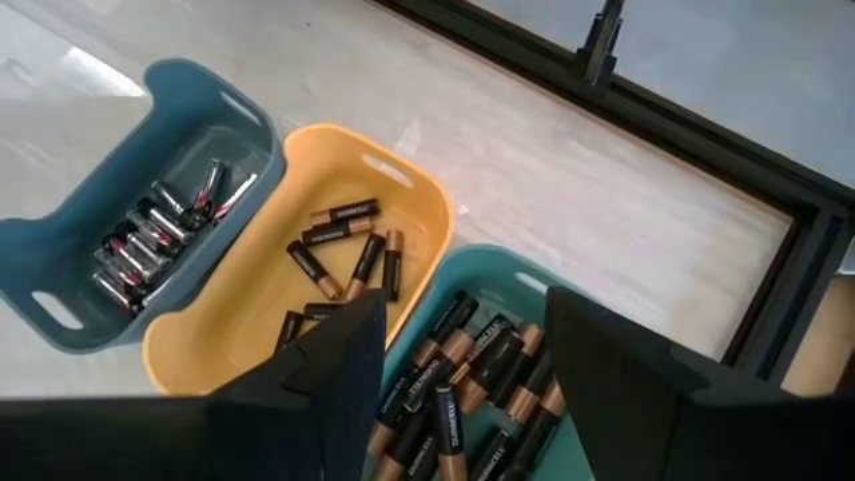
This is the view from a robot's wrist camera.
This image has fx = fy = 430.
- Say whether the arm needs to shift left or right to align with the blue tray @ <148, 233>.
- left
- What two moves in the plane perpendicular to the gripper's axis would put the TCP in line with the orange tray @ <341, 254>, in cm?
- left by 6 centimeters, then down by 5 centimeters
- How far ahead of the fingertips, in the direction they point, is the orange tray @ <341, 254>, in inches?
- 6 inches
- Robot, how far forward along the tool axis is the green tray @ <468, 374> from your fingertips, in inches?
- 4 inches
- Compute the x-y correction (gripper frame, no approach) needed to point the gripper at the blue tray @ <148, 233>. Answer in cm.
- left by 19 centimeters, then down by 4 centimeters
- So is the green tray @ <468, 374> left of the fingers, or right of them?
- right
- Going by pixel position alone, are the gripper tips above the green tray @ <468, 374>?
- yes
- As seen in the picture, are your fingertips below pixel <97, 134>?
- yes
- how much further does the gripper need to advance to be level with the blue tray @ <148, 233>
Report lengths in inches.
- 6 inches
